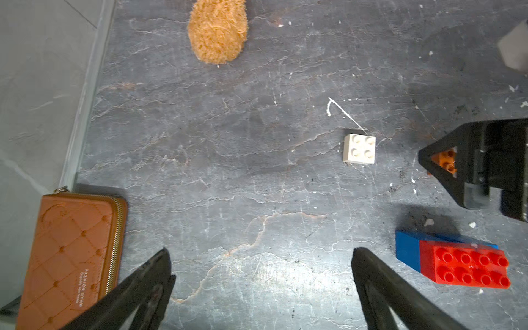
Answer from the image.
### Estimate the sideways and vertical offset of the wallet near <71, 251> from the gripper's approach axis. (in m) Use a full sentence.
The alignment correction needed for the wallet near <71, 251> in the gripper frame is 0.230 meters to the left and 0.105 meters down.

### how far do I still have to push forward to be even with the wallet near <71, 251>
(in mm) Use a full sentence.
Projected onto the approach axis, the distance from the fingertips to the wallet near <71, 251> comes to 87 millimeters.

